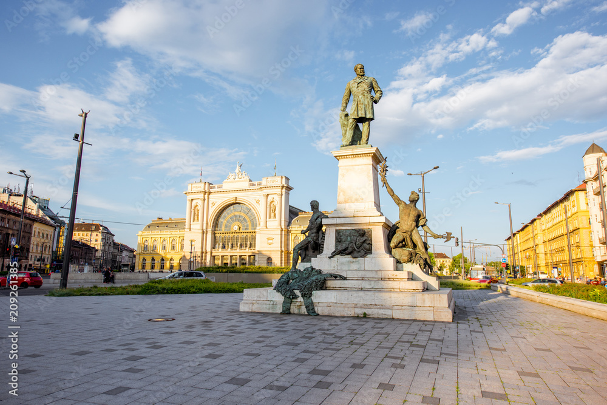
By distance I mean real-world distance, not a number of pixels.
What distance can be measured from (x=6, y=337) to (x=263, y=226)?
67.7 meters

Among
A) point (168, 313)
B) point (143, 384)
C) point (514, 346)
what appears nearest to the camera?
point (143, 384)

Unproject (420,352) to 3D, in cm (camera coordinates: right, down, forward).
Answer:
(180, 231, 571)

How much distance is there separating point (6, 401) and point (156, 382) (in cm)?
135

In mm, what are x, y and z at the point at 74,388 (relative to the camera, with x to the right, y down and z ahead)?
(-2447, 1989, 3959)

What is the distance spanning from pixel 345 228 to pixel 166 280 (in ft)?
55.4

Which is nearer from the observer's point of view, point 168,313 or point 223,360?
point 223,360

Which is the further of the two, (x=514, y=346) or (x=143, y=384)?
(x=514, y=346)

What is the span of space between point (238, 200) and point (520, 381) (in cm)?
7630

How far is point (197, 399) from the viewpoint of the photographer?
12.1 feet

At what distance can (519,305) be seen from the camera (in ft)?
45.0

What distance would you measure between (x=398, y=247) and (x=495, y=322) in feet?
10.5

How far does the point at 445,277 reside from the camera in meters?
56.8

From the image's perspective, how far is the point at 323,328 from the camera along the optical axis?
7668mm

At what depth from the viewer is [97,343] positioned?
6.24 m

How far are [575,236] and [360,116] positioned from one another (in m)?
59.4

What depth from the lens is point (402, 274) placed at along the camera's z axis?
997 cm

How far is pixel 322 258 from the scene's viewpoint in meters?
11.2

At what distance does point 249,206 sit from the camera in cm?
7812

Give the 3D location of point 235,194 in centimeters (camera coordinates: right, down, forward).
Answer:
(-1459, -169, 7900)

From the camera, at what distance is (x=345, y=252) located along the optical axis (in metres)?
11.1

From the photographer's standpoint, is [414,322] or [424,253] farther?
[424,253]

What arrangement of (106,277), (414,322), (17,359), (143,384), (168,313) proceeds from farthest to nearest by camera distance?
(106,277)
(168,313)
(414,322)
(17,359)
(143,384)
